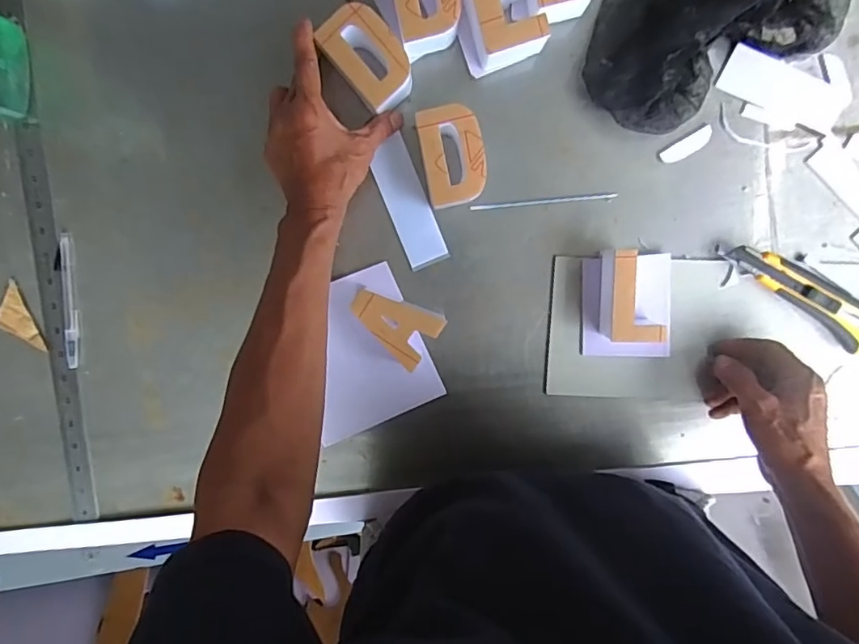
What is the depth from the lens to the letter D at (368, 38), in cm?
48.0
